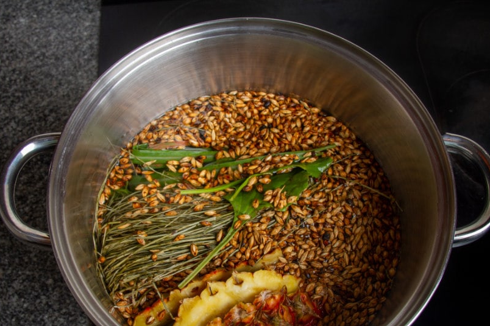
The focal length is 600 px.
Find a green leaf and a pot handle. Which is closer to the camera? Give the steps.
Green leaf: at (167, 154), depth ≈ 49.7 cm
Pot handle: at (10, 185), depth ≈ 41.4 cm
Comparison: 41.4 < 49.7
Closer to the camera: pot handle
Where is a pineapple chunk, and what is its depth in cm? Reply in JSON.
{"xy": [219, 306], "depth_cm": 44.5}
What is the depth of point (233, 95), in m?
0.522
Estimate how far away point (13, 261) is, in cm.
52.3
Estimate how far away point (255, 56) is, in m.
0.491
